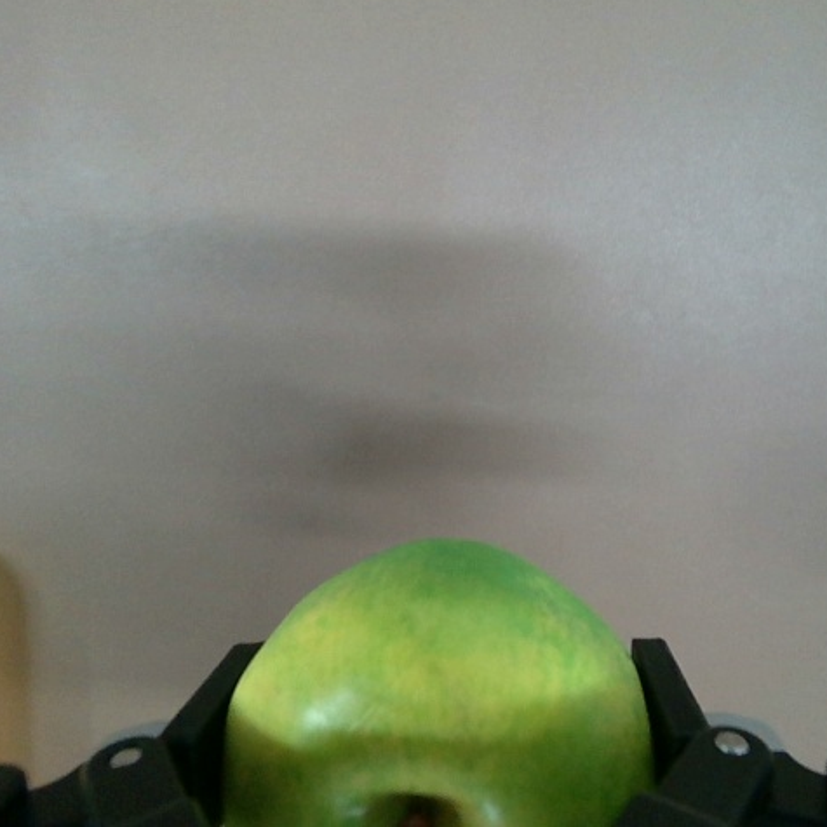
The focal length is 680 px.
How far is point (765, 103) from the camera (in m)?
0.309
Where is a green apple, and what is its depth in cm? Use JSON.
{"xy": [443, 688], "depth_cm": 10.8}
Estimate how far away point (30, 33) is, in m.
0.330
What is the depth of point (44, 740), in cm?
42.4
